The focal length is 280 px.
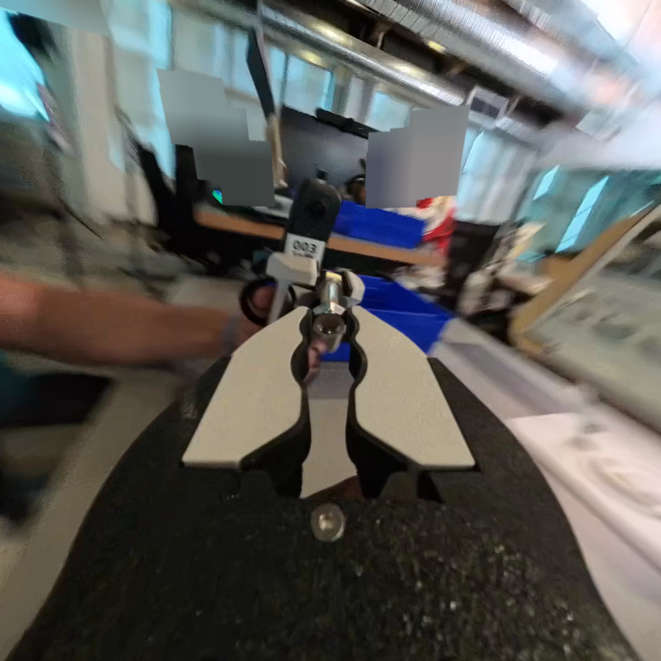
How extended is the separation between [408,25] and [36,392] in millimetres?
4111

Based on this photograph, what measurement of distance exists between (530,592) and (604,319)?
0.393 m

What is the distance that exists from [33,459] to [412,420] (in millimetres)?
428

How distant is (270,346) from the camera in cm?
9.8

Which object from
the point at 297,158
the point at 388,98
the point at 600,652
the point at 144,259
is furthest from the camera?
the point at 388,98

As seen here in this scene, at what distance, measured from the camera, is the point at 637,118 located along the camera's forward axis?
379.5 cm

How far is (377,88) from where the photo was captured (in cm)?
427.3

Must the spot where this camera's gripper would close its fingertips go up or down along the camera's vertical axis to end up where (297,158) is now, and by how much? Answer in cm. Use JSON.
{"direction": "up", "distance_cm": 214.6}

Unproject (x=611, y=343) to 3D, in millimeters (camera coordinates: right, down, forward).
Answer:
(301, 14, 298)

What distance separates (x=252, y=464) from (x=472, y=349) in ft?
2.188

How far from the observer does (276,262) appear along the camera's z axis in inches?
7.02

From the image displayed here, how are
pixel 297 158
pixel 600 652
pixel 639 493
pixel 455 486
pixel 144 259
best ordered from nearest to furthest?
pixel 600 652 < pixel 455 486 < pixel 639 493 < pixel 144 259 < pixel 297 158

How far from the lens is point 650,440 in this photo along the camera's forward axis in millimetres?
437

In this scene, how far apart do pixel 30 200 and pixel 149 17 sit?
2724 mm

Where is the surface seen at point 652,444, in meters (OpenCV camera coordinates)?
(0.494, 0.175, 0.426)

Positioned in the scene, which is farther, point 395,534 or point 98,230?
point 98,230

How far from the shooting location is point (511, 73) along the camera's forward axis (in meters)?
3.163

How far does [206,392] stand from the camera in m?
0.080

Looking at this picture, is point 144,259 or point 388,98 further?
point 388,98

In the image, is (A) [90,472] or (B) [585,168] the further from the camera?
(B) [585,168]

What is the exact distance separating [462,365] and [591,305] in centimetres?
24.5

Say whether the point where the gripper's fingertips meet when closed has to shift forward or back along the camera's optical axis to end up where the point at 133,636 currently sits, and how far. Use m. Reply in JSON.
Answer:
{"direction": "back", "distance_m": 0.106}

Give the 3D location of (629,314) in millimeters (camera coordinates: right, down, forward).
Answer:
(322, -18, 299)

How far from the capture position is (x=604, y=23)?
235.7 centimetres

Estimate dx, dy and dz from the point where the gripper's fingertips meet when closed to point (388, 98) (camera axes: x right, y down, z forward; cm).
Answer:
(93.2, -369.2, 428.4)

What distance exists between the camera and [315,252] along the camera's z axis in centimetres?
29.0

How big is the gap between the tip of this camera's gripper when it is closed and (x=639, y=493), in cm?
42.8
